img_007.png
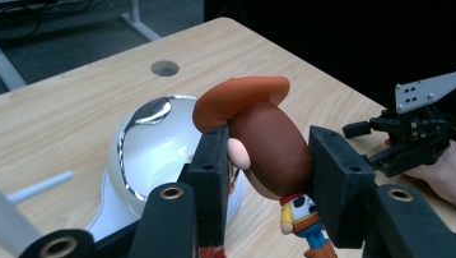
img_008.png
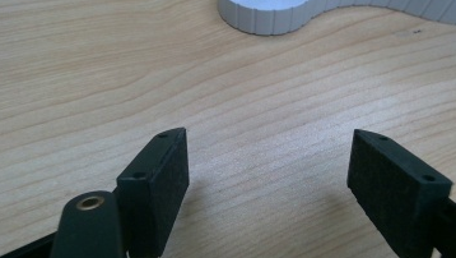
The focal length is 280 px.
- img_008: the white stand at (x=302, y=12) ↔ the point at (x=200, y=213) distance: 118 millimetres.
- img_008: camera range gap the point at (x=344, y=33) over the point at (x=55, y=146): 31 millimetres.
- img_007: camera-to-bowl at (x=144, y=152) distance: 305 millimetres.
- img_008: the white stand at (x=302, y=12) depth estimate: 150 millimetres.
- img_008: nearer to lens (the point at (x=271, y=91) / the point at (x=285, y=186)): The point at (x=285, y=186).
